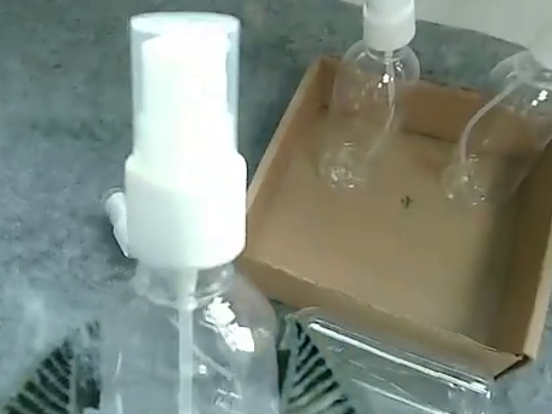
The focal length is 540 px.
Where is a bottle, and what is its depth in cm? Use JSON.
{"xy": [378, 69], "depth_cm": 26.2}
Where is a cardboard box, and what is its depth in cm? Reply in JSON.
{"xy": [446, 281], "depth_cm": 30.7}
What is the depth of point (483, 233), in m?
0.321
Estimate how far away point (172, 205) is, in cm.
10.3
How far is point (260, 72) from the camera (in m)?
0.403
